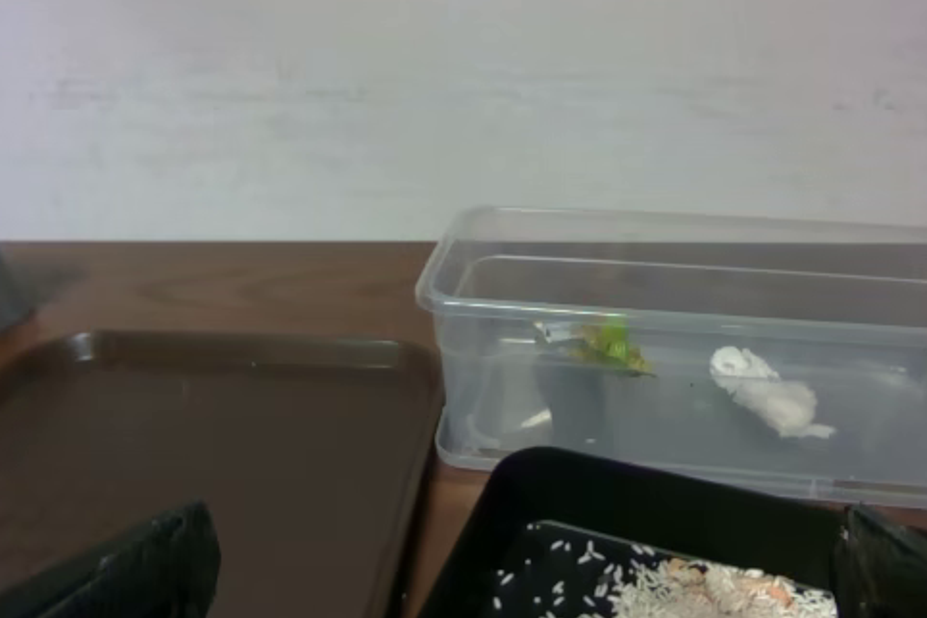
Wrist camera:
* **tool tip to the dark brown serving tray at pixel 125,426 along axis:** 0.242 meters
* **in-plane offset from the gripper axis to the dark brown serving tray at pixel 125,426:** Left by 0.236 meters, down by 0.137 meters
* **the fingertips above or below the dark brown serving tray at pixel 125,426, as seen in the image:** Below
